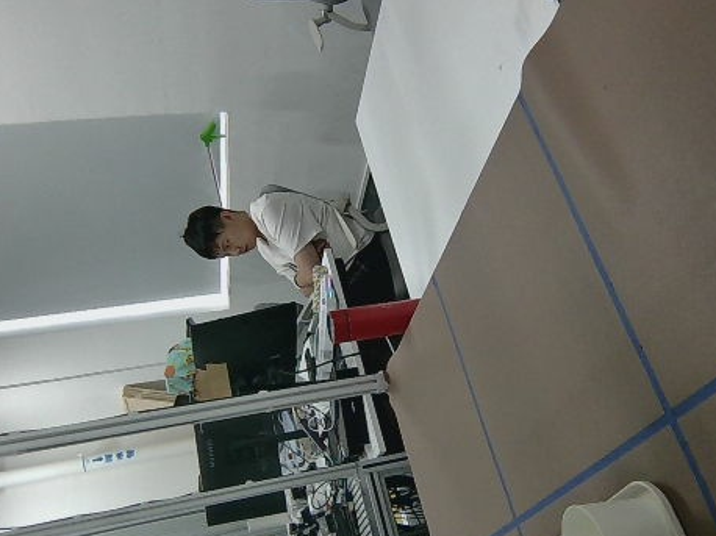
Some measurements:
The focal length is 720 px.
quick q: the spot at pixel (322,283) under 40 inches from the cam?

no

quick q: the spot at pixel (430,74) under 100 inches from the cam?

yes

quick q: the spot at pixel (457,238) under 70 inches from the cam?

yes

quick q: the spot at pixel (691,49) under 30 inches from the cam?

yes

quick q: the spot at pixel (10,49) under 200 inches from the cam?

yes

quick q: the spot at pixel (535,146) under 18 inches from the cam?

no

